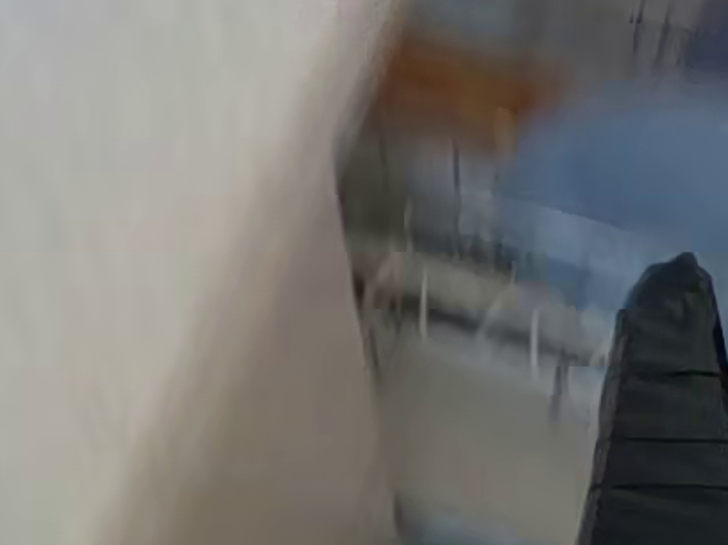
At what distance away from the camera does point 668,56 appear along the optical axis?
2.068ft

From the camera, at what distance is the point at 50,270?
10.89 inches

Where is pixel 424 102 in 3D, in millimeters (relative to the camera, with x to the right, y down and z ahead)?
(35, -91, 639)

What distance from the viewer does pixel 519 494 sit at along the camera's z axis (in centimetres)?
89.3

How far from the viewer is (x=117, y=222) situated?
0.918 feet

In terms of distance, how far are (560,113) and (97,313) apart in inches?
12.59

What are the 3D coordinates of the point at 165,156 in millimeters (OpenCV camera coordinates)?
(-43, -26, 285)

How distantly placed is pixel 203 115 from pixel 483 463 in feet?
2.152

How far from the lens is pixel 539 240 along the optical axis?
0.630 metres

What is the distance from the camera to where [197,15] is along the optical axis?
298 mm

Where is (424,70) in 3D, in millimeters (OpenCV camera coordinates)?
(34, -106, 629)

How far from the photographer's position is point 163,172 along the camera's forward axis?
284 mm

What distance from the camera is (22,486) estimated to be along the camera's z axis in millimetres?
261

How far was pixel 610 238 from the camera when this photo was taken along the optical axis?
2.005 ft
